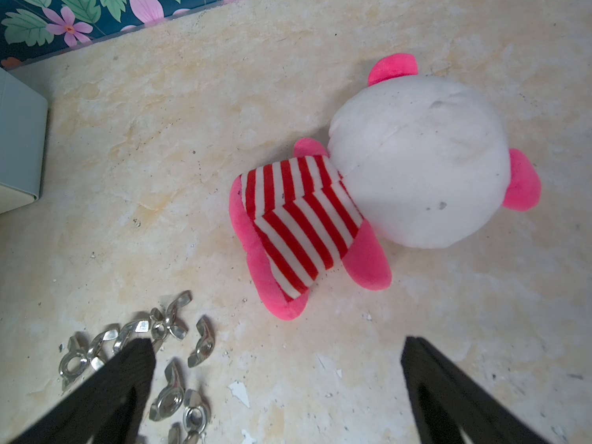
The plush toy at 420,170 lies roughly 12.3 cm from the fingertips.
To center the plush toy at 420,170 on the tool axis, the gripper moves 8.6 cm right and 3.6 cm up.
